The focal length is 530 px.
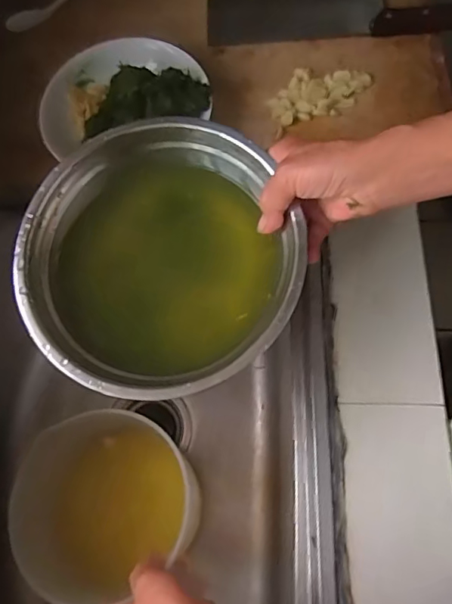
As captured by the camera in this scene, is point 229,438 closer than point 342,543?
No

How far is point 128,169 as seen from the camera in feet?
1.50

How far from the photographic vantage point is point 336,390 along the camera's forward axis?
0.50 metres

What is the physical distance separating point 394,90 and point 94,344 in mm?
431

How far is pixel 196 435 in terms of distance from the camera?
0.68 metres

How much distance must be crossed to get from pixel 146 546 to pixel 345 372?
0.30m

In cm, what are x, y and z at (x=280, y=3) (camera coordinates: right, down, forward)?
(6.7, -36.7, 61.4)

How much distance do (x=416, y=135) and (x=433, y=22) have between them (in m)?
0.33

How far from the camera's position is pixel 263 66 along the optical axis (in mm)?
615

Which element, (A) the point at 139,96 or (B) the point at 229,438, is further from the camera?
(B) the point at 229,438

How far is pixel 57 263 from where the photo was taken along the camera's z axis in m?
0.45

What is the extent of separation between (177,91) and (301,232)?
22.7cm

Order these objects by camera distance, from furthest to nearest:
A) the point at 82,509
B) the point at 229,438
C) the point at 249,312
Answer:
1. the point at 229,438
2. the point at 82,509
3. the point at 249,312

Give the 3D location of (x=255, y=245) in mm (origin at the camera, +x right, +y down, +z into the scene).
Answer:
(26, -49, 447)

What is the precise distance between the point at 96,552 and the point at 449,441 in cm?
38.3

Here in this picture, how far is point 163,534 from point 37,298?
1.120 feet

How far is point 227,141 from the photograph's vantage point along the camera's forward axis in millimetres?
437

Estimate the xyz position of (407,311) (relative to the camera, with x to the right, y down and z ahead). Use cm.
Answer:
(18.4, 0.8, 53.7)

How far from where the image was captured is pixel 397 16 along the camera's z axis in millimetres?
578

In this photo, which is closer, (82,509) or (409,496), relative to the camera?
(409,496)

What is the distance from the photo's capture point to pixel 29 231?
433mm

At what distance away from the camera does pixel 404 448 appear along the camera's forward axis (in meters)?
0.49

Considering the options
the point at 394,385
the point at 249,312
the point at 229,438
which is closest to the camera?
the point at 249,312
